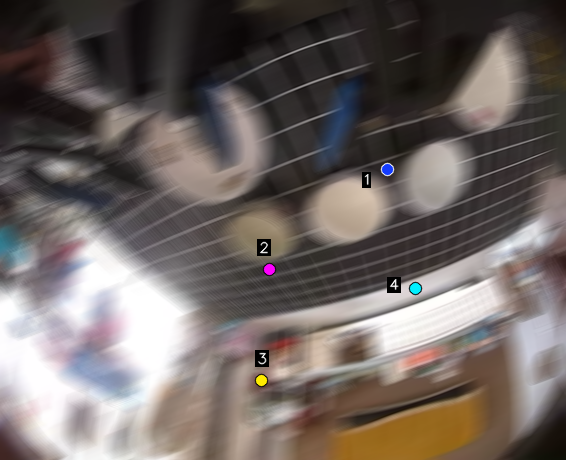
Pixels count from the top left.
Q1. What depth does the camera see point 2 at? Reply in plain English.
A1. Roughly 46.8 cm.

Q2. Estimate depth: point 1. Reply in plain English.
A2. That's 29.5 cm.

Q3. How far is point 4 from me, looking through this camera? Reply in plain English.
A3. It's 123.9 cm away.

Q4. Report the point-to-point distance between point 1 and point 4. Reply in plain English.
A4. approx 133.2 cm

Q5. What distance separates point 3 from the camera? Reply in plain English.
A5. Around 139.5 cm.

